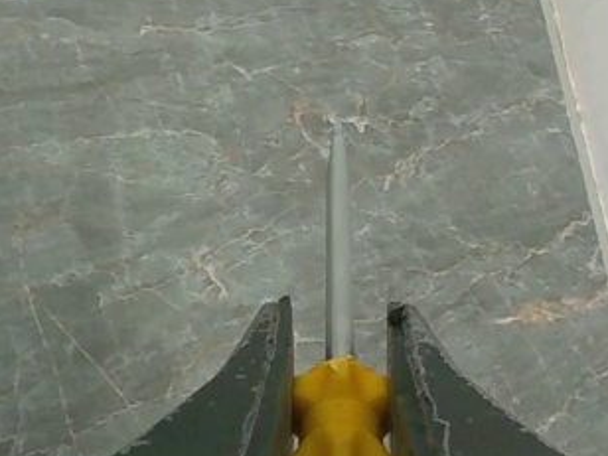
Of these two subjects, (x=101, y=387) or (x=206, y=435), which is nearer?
(x=206, y=435)

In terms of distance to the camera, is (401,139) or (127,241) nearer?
(127,241)

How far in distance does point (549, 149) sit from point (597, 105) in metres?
0.050

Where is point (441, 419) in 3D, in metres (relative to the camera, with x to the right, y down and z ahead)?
(0.015, 0.021, 0.091)

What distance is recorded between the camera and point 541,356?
38.7 cm

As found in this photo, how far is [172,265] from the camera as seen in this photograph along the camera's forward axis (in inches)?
13.84

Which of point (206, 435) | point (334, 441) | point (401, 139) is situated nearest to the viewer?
point (206, 435)

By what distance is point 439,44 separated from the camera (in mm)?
449

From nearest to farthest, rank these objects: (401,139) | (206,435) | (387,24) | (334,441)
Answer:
(206,435) < (334,441) < (401,139) < (387,24)

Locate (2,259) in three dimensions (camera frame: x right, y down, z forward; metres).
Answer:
(-0.114, 0.012, 0.333)

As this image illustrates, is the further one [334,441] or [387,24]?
[387,24]

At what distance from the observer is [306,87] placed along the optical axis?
411 millimetres

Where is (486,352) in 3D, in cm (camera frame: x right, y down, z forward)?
(8.2, 5.6, 37.9)

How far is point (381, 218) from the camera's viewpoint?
1.287ft

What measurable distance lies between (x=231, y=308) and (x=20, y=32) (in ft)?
0.499

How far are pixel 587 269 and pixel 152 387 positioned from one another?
0.220 meters

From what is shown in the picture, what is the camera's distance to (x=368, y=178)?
1.310ft

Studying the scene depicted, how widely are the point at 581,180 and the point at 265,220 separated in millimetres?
176

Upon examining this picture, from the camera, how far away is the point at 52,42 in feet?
1.244

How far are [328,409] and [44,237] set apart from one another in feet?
0.819

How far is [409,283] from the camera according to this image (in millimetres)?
382

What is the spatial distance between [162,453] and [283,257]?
0.285 meters

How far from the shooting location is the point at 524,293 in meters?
0.399
